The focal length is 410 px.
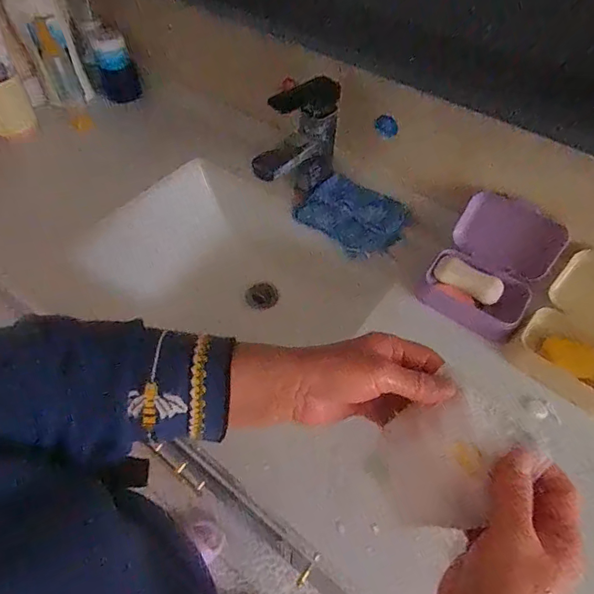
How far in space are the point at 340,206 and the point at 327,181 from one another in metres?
0.05

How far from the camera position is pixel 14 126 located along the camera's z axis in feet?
2.49

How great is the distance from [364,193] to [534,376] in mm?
361

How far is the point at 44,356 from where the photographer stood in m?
0.28

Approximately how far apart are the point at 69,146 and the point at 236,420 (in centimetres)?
80.7

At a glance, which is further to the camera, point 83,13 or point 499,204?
point 83,13

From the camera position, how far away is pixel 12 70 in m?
0.69

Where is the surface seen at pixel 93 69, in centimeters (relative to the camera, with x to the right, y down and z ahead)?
(-36.1, -40.5, 73.4)

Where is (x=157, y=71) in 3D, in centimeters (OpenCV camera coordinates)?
(-25.1, -40.6, 74.5)

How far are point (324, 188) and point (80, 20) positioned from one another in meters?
0.46

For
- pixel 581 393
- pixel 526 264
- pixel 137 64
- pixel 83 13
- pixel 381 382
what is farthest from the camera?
pixel 137 64

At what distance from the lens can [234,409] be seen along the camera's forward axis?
0.31 metres

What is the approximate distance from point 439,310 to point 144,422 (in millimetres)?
409

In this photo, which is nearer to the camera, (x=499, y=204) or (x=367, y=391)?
(x=367, y=391)

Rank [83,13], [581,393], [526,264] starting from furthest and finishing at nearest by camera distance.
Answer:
[83,13], [526,264], [581,393]

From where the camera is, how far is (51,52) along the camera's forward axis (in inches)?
27.15

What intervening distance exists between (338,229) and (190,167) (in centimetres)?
27.7

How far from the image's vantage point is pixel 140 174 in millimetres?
938

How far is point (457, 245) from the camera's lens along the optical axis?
60.7 cm

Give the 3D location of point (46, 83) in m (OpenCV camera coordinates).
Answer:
(-0.440, -0.375, 0.728)

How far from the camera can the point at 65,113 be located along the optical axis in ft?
2.58

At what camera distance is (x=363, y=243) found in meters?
0.66

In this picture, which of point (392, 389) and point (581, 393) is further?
point (581, 393)
